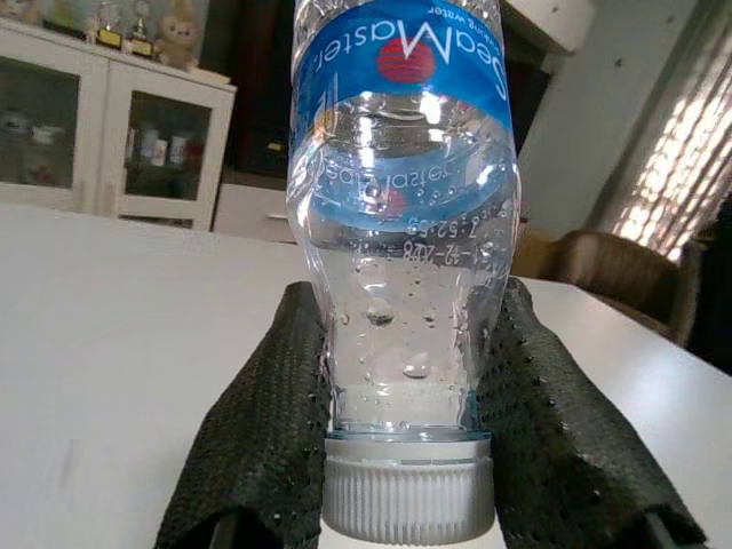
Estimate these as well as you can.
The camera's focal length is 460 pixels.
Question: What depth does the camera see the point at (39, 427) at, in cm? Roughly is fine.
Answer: 27 centimetres.

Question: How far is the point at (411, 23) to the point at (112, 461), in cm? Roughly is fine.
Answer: 28 centimetres.

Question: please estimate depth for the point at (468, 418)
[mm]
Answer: 75 millimetres.

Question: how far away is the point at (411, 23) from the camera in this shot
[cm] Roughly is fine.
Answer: 9 centimetres.

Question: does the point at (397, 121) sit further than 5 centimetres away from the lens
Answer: Yes.

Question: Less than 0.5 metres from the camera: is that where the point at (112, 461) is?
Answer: Yes.

